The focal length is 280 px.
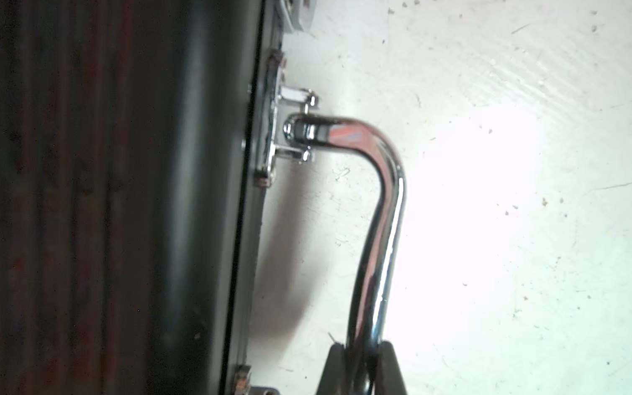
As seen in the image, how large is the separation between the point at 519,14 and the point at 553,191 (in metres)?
0.077

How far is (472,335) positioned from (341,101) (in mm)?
125

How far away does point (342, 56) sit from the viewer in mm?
111

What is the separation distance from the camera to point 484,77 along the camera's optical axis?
4.49 inches

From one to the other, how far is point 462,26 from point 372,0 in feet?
0.127

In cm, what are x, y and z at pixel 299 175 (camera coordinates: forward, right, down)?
(11.8, -0.6, -0.8)

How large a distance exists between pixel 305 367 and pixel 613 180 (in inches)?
6.88

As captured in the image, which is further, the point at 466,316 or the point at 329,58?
the point at 466,316

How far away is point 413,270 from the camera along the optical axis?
0.416ft

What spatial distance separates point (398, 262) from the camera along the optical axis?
0.126 metres

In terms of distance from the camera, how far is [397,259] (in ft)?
0.412

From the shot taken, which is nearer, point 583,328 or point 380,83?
point 380,83

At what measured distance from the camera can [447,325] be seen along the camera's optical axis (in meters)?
0.132

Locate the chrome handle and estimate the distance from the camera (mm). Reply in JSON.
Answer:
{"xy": [381, 261], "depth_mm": 95}

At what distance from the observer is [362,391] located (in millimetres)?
83

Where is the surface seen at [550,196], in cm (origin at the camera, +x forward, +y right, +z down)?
(12.4, 11.4, -0.1)

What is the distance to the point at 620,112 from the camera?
119 millimetres
